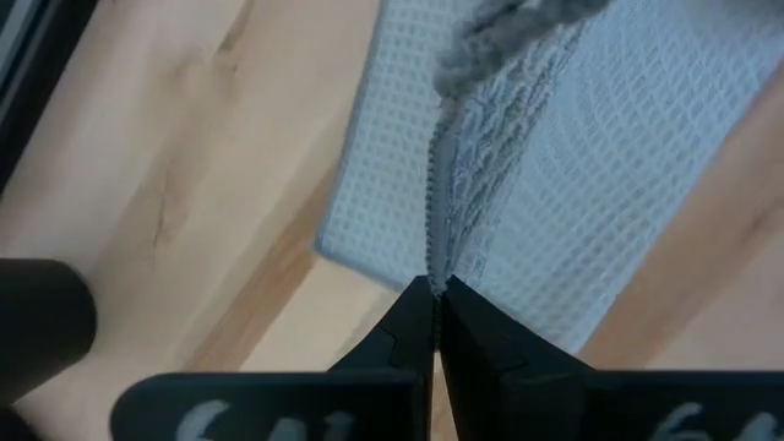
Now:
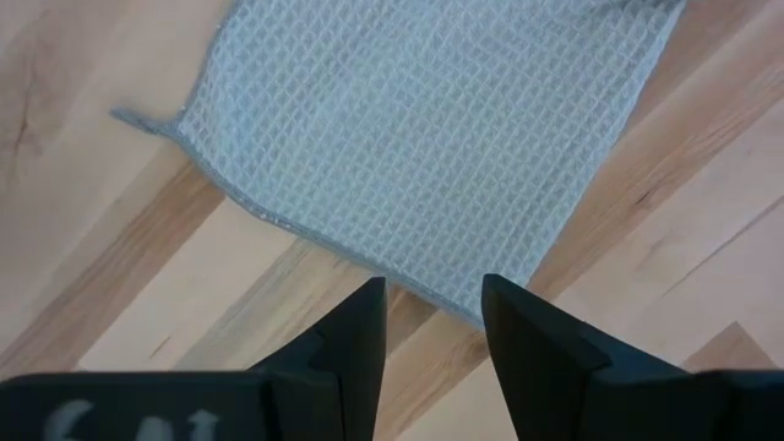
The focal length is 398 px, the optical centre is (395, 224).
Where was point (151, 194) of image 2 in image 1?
[254, 267]
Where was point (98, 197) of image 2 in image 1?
[214, 275]
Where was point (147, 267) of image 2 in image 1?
[254, 334]
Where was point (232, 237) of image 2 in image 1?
[323, 300]
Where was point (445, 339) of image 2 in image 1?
hidden
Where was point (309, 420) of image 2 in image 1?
on the gripper
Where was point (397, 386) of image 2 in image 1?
hidden
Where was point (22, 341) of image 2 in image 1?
hidden
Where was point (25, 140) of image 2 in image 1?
[162, 233]
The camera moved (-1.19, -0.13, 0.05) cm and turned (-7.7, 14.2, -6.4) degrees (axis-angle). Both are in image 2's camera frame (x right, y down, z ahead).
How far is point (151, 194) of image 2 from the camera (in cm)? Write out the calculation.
In image 1: (254, 267)
Lens distortion: small
Without the rotation = (254, 267) rotated by (7.7, -14.2, 6.4) degrees = (129, 191)
Parallax in x = 129 - 151 = -22 px
Pixels from centre = 129 - 395 = -266 px
Depth = (focal length × move right - pixels from centre × move ahead) / parallax = (398 × (-1.19) - (-266) × 0.05) / (-22) = (-473.62 - (-13.3)) / (-22) = -460.32 / (-22) = 20.9 cm
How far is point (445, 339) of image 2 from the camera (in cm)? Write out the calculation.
In image 1: hidden, so can't triangulate
Depth by eye ≈ 23.7 cm
